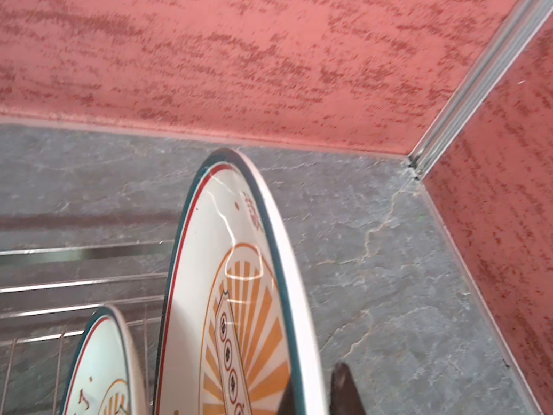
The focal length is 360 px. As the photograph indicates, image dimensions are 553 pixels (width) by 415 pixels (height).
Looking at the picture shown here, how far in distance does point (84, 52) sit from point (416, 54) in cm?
42.7

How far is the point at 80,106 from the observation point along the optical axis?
1.568ft

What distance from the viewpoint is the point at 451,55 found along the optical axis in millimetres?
507

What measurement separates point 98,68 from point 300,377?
46.0cm

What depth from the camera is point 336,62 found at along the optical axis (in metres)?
0.480

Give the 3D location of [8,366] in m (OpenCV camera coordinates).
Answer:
(-0.206, 0.114, 0.313)

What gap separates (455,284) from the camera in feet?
1.591

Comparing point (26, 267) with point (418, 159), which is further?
point (418, 159)

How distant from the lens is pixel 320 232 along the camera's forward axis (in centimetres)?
47.5

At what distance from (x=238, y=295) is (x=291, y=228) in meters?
0.305

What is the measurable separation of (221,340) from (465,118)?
56.2cm

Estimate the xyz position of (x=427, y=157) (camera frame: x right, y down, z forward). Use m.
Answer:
(0.285, -0.089, 0.641)

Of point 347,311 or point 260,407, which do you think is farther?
point 347,311

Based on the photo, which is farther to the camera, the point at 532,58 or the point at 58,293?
the point at 532,58

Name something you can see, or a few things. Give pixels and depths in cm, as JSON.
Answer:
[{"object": "white sunburst plate", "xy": [236, 342], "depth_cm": 16.3}]

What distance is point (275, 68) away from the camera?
0.473 meters

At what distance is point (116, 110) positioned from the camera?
48.8 centimetres

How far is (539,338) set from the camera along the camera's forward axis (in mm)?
465
